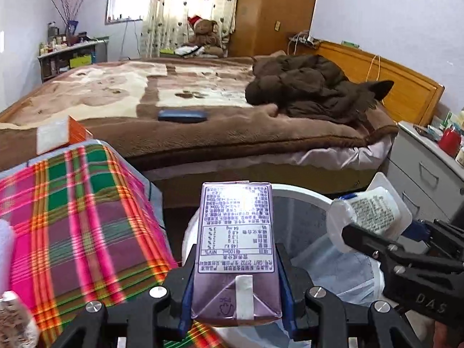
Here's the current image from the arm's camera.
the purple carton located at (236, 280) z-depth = 3.5in
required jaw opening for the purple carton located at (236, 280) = 1.4in
